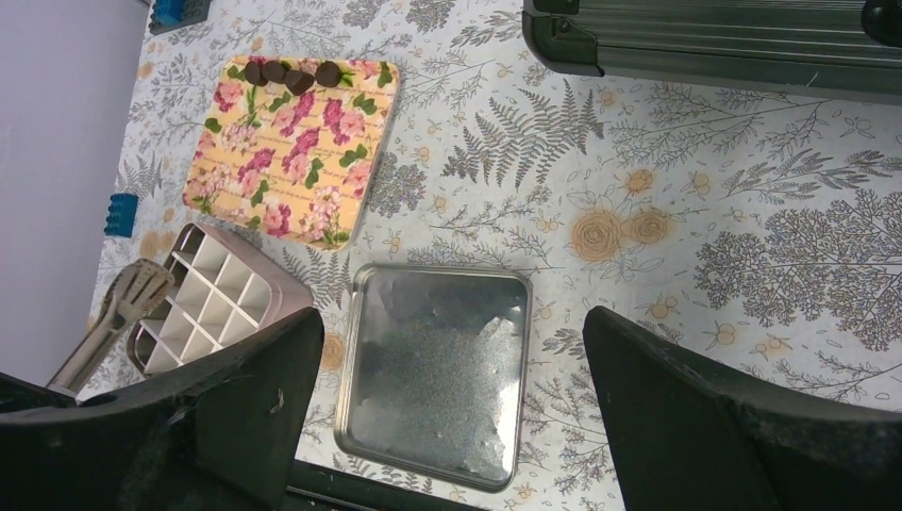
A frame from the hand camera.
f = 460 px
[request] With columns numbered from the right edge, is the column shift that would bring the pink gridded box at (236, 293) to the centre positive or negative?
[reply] Negative.
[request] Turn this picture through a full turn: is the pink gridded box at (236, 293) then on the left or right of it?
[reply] Left.
